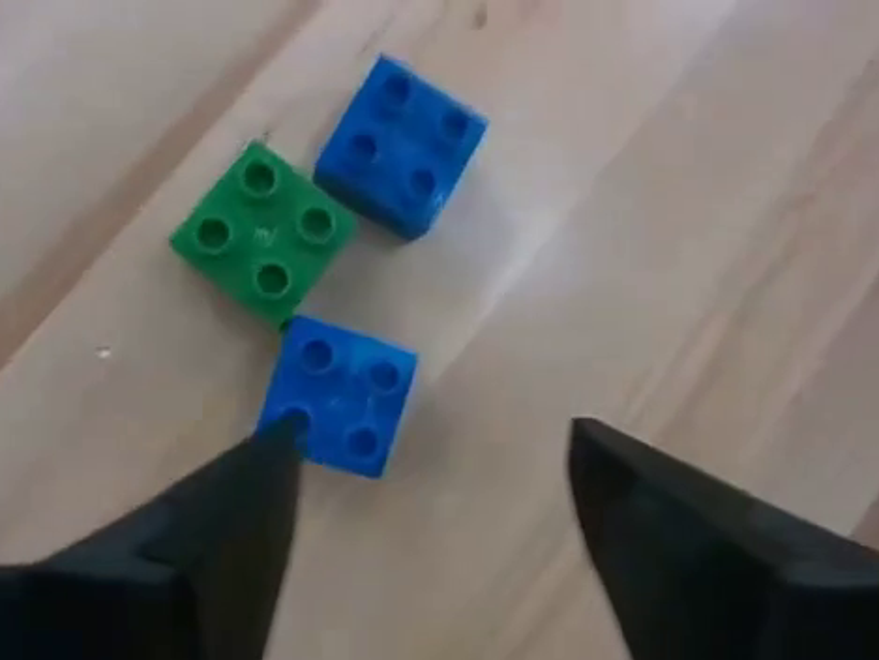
> pointing line of jaws within 2 centimetres of the blue block seen at (405, 139)
[a] No [b] Yes
a
> Give the depth of the studded green block seen at (267, 227) relative to the camera.
[a] 3 centimetres [b] 14 centimetres [c] 2 centimetres [d] 7 centimetres
b
> For alignment with the studded green block seen at (267, 227), is a left correction of the hand required?
[a] No [b] Yes
b
> in the cam frame, jaws up or down toward the studded green block seen at (267, 227)
[a] down [b] up
b
> distance camera the blue block seen at (405, 139)
[a] 14 centimetres [b] 8 centimetres
a
